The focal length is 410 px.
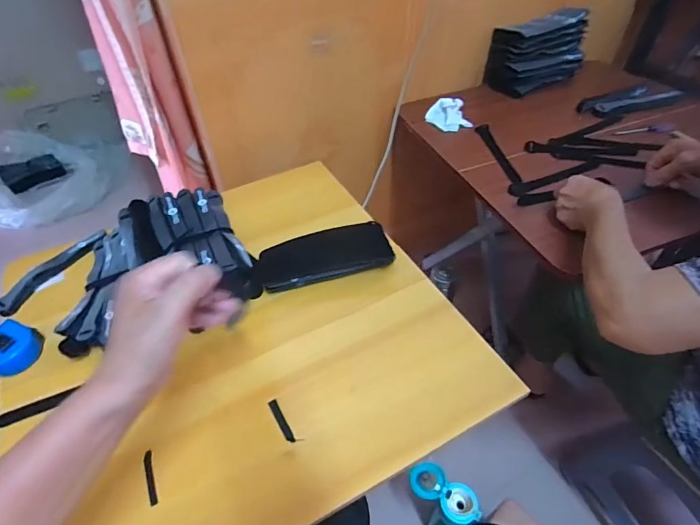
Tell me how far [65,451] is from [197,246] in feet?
1.219

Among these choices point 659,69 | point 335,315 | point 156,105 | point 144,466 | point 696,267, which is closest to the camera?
point 696,267

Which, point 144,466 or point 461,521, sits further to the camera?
point 461,521

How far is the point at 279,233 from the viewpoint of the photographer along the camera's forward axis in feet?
2.378

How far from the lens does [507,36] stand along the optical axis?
92.6 centimetres

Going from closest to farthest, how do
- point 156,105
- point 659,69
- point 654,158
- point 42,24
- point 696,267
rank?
point 696,267
point 654,158
point 156,105
point 659,69
point 42,24

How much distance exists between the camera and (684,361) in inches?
22.86

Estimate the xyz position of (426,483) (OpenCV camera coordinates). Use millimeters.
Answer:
(130, 380, 704)

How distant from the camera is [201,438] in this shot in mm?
475

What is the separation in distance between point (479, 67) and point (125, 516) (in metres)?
1.048

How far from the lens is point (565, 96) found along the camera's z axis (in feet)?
3.094

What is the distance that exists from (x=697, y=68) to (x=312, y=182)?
0.909 metres

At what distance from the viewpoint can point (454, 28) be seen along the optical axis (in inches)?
34.31

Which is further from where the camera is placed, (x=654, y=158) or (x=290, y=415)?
(x=654, y=158)

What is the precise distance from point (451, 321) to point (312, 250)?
0.239 metres

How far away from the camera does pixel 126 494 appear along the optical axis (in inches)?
17.07

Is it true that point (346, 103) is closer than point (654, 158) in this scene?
No

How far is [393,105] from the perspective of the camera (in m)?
0.928

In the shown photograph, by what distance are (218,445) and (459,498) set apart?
1.464 feet

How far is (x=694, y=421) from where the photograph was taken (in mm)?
544

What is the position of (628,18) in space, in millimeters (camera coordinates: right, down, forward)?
(713, -626, 1102)

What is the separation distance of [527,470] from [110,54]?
1279 millimetres

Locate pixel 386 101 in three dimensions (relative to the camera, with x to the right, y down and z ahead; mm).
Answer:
(79, -355, 925)
